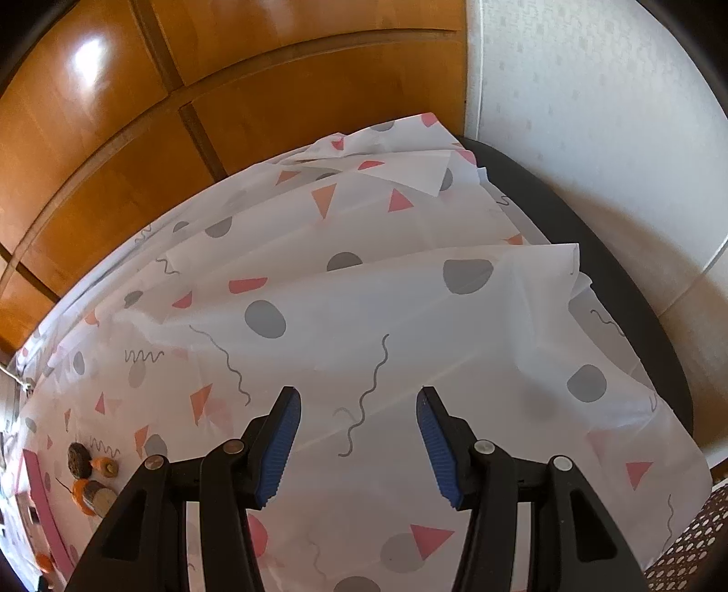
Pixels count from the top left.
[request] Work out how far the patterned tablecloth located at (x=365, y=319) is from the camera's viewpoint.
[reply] about 0.178 m
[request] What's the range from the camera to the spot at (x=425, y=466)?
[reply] about 0.154 m
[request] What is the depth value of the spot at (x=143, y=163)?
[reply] about 0.230 m
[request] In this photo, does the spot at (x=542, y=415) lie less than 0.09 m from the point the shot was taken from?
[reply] no
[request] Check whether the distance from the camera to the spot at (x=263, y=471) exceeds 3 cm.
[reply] yes
